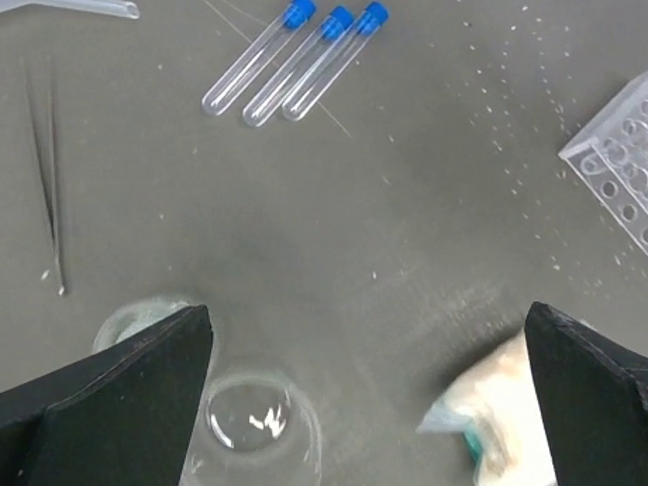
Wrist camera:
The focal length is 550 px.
(1) Tell me the distance from the camera to the spot at 90,247.
Solution: 11.4 in
(2) More than 7 in between the camera and the spot at 283,328? Reply YES or NO.
Solution: YES
(3) Does the spot at 383,164 fall at a range of less than 7.7 in from the camera? Reply YES or NO.
Solution: NO
